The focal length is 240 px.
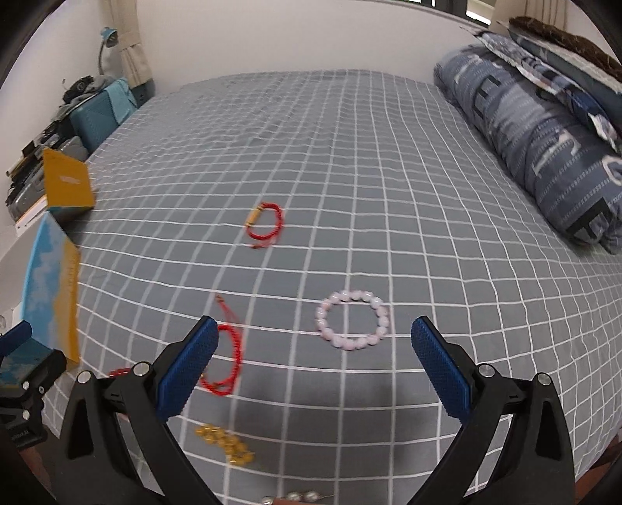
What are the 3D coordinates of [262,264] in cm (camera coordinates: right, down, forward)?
(-6.6, 1.3, 28.0)

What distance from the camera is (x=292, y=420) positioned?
0.571ft

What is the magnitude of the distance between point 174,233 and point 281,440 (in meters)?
0.311

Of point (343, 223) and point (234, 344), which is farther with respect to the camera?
point (343, 223)

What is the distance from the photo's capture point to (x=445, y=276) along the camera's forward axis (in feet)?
0.878

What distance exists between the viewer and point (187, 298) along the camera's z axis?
0.246 meters

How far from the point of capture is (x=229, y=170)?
0.427 meters

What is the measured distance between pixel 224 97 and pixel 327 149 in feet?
1.894

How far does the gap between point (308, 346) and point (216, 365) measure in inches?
3.72

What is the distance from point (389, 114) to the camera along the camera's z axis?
0.619m

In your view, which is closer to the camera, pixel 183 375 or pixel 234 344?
pixel 183 375

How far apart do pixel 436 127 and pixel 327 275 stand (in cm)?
62.1

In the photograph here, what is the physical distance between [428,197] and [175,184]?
47.7 centimetres

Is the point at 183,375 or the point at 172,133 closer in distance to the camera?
the point at 183,375

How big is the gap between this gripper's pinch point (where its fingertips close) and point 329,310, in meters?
0.118

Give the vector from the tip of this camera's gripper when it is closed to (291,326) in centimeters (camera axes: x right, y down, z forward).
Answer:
(-2.7, 3.7, 10.2)

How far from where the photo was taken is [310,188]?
0.384 metres

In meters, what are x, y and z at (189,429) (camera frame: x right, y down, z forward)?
(-0.122, 0.169, 0.158)

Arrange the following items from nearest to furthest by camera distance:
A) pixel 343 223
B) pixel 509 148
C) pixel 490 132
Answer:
pixel 343 223 < pixel 509 148 < pixel 490 132

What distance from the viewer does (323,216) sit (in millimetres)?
337

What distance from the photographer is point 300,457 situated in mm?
152

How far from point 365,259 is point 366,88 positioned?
2.456 ft

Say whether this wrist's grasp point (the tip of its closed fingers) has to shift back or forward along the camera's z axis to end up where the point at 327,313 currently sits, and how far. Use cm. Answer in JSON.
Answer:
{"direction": "forward", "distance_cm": 11.2}

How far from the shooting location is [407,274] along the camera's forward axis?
27.1 cm

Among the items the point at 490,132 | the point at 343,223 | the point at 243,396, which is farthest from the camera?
the point at 490,132

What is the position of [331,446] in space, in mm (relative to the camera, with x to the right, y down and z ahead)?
(12, 169, 160)

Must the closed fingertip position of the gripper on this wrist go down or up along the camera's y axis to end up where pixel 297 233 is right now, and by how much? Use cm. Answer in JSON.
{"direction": "up", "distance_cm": 6.2}
